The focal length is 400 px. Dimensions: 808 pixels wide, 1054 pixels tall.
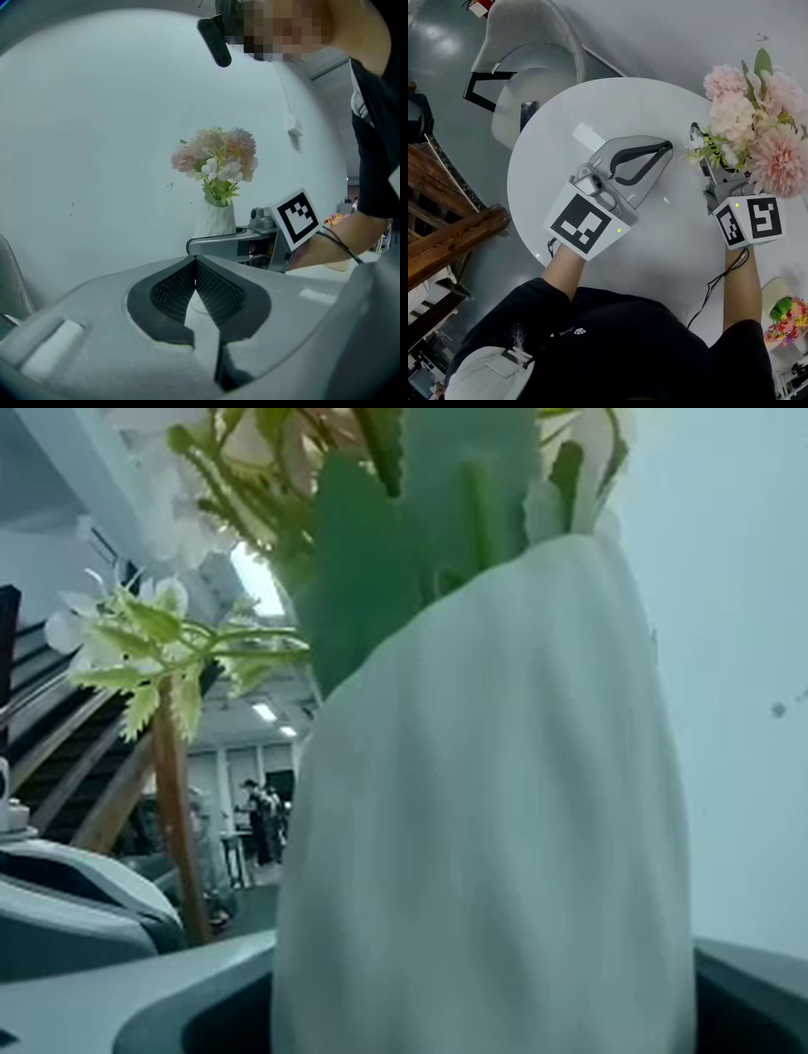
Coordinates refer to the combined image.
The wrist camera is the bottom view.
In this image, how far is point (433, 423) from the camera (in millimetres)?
84

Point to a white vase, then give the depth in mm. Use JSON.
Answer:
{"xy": [484, 1002], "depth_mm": 59}

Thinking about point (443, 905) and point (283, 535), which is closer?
point (443, 905)

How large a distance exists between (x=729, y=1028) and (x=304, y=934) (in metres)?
0.08

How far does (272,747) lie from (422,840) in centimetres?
377.9

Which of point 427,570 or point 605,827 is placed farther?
point 427,570

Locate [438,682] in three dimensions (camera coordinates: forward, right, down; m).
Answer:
(0.073, 0.006, -0.009)

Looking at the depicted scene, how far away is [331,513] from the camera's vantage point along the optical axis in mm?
95

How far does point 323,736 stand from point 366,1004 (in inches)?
1.98

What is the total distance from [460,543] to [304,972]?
0.10 meters

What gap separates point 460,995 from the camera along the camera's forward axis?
0.195 feet

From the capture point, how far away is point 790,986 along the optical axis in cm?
4.7

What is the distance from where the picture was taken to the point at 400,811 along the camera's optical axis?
0.230 ft

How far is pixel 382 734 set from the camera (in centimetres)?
7.5

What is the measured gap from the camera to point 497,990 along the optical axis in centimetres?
5.9

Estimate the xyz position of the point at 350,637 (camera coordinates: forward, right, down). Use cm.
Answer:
(9.9, -1.3, -2.3)

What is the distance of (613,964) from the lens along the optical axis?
0.192 ft
